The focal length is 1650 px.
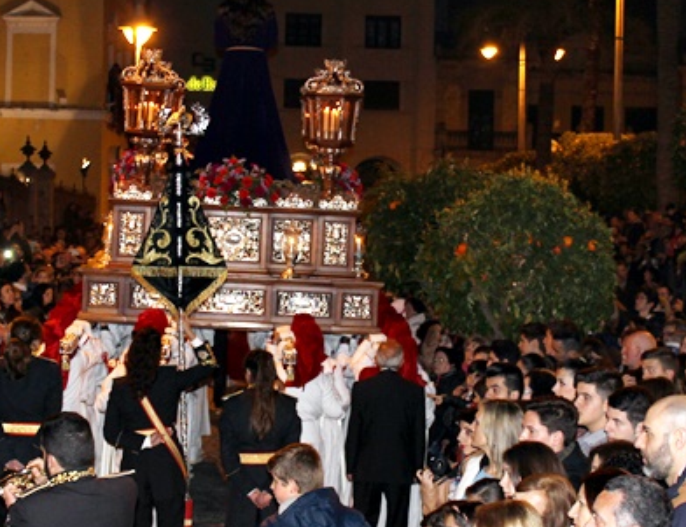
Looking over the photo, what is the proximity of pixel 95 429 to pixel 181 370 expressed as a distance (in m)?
1.66

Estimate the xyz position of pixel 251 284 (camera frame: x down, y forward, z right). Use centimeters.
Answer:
(19, 1475, -82)

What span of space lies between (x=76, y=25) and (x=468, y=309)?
115 ft

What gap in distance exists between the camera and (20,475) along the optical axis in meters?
7.18

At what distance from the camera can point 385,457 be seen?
1205 centimetres

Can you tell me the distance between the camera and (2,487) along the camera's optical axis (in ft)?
23.1

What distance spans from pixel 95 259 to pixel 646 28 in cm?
3854

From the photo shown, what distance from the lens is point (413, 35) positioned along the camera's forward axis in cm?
6127

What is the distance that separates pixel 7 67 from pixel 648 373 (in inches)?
1610

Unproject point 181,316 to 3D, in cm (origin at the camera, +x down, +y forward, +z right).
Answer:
(43, 1343, -132)

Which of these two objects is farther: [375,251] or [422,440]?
[375,251]

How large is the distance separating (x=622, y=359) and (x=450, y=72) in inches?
1986

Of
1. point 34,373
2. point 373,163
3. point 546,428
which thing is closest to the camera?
point 546,428

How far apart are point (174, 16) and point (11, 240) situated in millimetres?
34428

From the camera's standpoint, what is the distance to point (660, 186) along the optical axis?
2966 cm

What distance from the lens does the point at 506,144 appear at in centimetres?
6356

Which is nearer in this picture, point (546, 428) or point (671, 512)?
point (671, 512)

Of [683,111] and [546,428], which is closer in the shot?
[546,428]

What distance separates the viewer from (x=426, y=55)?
202 feet

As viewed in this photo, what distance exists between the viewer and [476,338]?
590 inches

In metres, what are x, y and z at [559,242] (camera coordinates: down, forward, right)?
(-0.20, 15.98, 2.08)

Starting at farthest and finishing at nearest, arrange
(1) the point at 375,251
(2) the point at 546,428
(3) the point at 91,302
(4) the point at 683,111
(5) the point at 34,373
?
1. (4) the point at 683,111
2. (1) the point at 375,251
3. (3) the point at 91,302
4. (5) the point at 34,373
5. (2) the point at 546,428

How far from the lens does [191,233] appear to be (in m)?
14.0
